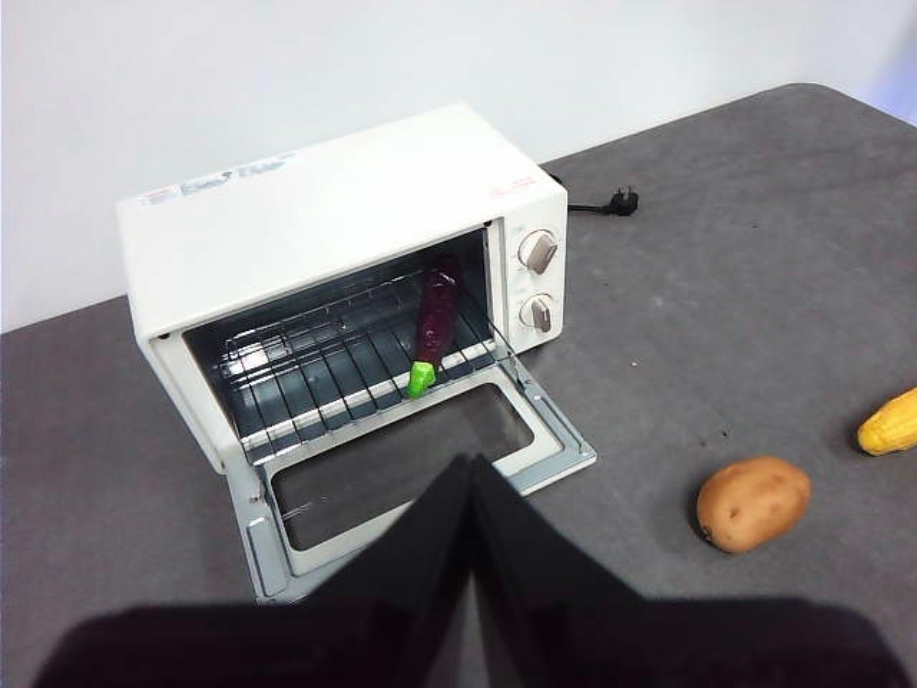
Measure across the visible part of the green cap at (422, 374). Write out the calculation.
True size ≈ 3.2 cm
Endpoints: (418, 397), (425, 362)
Apparent size = √((425 - 418)² + (397 - 362)²) = 36 px
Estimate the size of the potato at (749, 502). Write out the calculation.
True size ≈ 9.3 cm
Endpoints: (700, 527), (805, 474)
Apparent size = √((805 - 700)² + (527 - 474)²) = 118 px
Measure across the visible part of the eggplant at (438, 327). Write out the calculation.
True size ≈ 3.5 cm
Endpoints: (417, 323), (454, 330)
Apparent size = √((454 - 417)² + (330 - 323)²) = 38 px
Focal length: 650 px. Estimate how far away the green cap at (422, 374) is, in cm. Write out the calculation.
Distance from the camera = focal length × true size / apparent size = 650 × 3.2 / 36 = 57.8 cm
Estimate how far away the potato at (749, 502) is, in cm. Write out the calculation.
Distance from the camera = focal length × true size / apparent size = 650 × 9.3 / 118 = 51.2 cm
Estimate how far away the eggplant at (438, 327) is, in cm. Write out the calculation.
Distance from the camera = focal length × true size / apparent size = 650 × 3.5 / 38 = 59.9 cm
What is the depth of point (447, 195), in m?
0.55
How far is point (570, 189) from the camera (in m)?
0.93
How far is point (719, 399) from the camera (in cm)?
63.8
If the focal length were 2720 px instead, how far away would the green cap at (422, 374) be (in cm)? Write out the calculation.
Distance from the camera = focal length × true size / apparent size = 2720 × 3.2 / 36 = 241.8 cm
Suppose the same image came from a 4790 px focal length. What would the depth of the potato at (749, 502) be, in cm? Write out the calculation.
Distance from the camera = focal length × true size / apparent size = 4790 × 9.3 / 118 = 377.5 cm
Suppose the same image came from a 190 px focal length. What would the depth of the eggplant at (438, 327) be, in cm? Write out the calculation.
Distance from the camera = focal length × true size / apparent size = 190 × 3.5 / 38 = 17.5 cm
